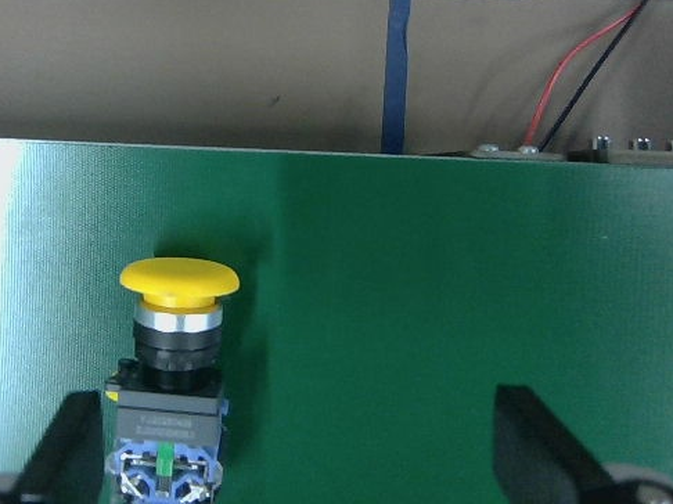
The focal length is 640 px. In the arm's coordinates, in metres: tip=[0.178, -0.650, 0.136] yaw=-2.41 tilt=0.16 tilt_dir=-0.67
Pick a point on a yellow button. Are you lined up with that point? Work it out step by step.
Yellow button: pixel (183, 283)
Where the gripper would land: (287, 347)
Gap right in the picture: about -0.034 m
Gap up in the picture: about 0.026 m
Picture right, in the arm's axes = (cos(yaw), sin(yaw)) = (cos(-2.41), sin(-2.41)) = (-0.744, -0.668)
Picture up, in the arm's axes = (-sin(yaw), cos(yaw)) = (0.668, -0.744)
Move = gap right * picture right + gap up * picture up = -0.034 * (-0.744, -0.668) + 0.026 * (0.668, -0.744) = (0.043, 0.003) m
Goal = tip + move = (0.178, -0.650) + (0.043, 0.003) = (0.221, -0.647) m
Length of the move = sqrt(0.043^2 + 0.003^2) = 0.043 m
Lined up (within 0.02 m)? 0.043 >= 0.02, so no
